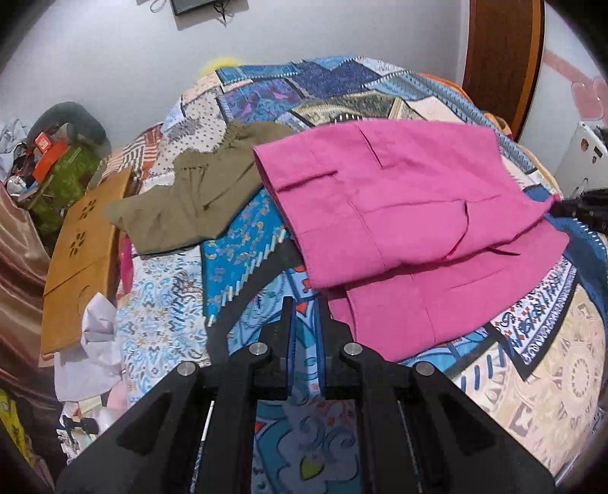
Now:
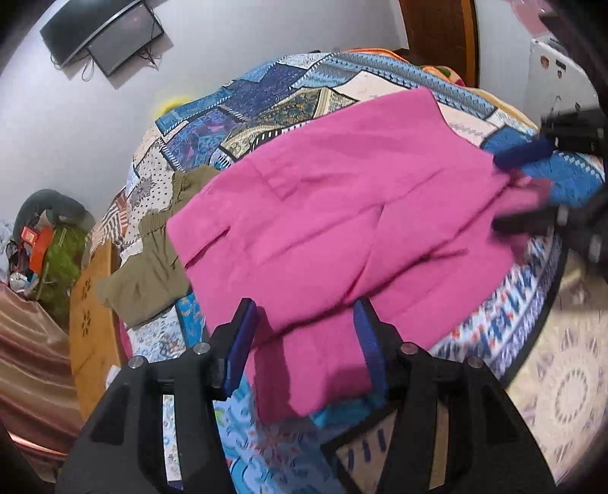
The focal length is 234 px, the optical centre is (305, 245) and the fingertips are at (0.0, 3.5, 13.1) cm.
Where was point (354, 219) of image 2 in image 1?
[448, 205]
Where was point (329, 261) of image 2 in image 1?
[436, 225]
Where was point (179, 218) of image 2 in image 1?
[272, 147]
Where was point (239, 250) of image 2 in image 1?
[349, 192]
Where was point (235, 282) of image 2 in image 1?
[341, 217]
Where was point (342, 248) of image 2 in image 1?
[446, 221]
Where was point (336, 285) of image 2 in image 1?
[443, 244]
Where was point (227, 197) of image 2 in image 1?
[329, 147]
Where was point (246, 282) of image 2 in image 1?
[354, 220]
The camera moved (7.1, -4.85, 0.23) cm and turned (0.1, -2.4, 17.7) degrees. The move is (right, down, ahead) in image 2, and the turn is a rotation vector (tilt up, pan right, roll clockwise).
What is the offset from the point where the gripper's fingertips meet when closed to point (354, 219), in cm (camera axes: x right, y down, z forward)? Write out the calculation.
Match in image 1: (448, 205)
Lens distortion: too large to triangulate
Depth ≈ 15.0 cm
Right of the camera = (x − centre x) × depth / focal length = (354 − 305) × 15.0 / 234 = 3.1 cm
Down from the camera = (y − centre y) × depth / focal length = (219 − 245) × 15.0 / 234 = -1.7 cm
Offset = (right, down, depth) − fingertips = (3.1, -1.7, 15.0) − (0.0, 3.5, 13.1) = (3.1, -5.2, 1.9) cm
Between the fingers? no
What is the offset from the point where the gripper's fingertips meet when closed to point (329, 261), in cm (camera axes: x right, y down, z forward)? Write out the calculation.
Match in image 1: (436, 225)
Lens distortion: too large to triangulate
Depth ≈ 13.0 cm
Right of the camera = (x − centre x) × depth / focal length = (329 − 305) × 13.0 / 234 = 1.3 cm
Down from the camera = (y − centre y) × depth / focal length = (261 − 245) × 13.0 / 234 = 0.9 cm
Offset = (right, down, depth) − fingertips = (1.3, 0.9, 13.0) − (0.0, 3.5, 13.1) = (1.3, -2.6, -0.1) cm
Between the fingers? no
